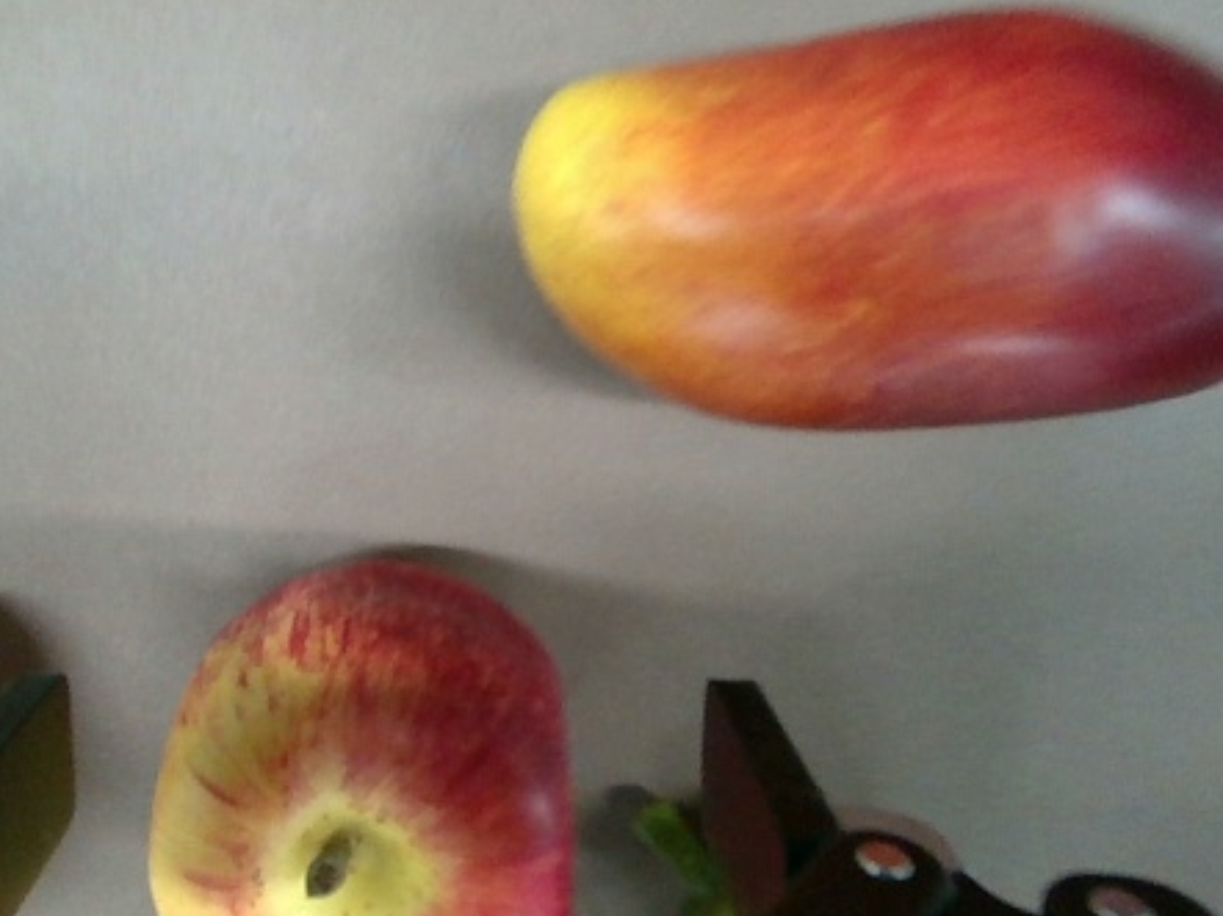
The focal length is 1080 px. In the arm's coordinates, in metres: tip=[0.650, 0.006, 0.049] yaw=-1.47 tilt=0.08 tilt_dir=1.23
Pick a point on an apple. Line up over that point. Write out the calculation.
Apple: at (363, 812)
Where the gripper would land: (387, 738)
Error right in the image: about -0.003 m
Error up in the image: about -0.007 m
Image right, in the arm's axes = (cos(yaw), sin(yaw)) = (cos(-1.47), sin(-1.47)) = (0.101, -0.995)
Image up, in the arm's axes = (-sin(yaw), cos(yaw)) = (0.995, 0.101)
Move = error right * image right + error up * image up = -0.003 * (0.101, -0.995) + (-0.007) * (0.995, 0.101) = (-0.007, 0.002) m
Target = tip + move = (0.650, 0.006) + (-0.007, 0.002) = (0.643, 0.008) m
Distance to move = sqrt((-0.007)^2 + 0.002^2) = 0.007 m
Already lined up (within 0.02 m)? 0.007 < 0.02, so yes
